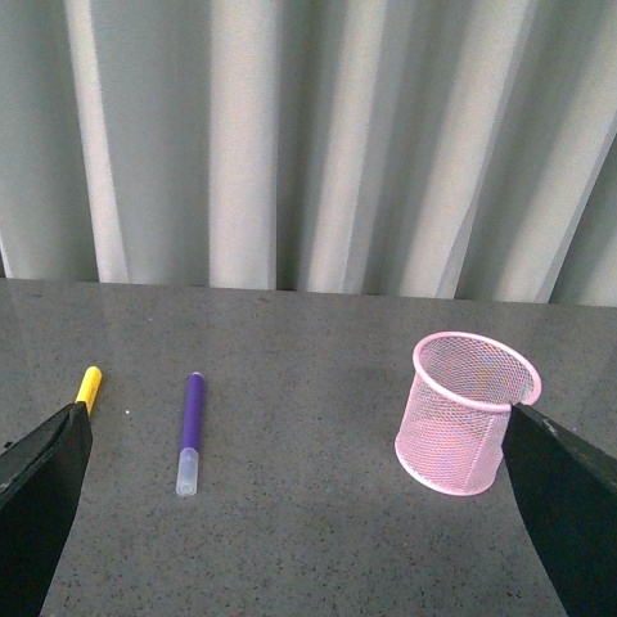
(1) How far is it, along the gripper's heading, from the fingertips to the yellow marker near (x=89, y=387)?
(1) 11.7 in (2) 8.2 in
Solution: 1
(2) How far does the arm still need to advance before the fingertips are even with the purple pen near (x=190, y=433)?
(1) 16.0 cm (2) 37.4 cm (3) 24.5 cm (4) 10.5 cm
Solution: 3
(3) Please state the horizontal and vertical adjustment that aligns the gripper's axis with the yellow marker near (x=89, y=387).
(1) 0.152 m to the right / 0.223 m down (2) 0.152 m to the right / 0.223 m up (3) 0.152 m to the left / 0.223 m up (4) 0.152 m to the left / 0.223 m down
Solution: 4
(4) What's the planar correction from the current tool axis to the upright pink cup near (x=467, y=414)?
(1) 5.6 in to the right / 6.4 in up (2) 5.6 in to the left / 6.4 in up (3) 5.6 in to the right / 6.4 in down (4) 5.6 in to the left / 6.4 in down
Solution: 3
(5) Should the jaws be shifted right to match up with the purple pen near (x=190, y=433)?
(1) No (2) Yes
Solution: 1
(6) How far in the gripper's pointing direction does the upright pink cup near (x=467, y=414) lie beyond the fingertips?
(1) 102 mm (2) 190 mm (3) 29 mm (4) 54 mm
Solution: 2
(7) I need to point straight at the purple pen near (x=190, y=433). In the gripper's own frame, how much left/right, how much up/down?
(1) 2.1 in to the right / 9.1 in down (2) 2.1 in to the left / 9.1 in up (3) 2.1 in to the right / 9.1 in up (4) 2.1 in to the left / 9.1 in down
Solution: 4
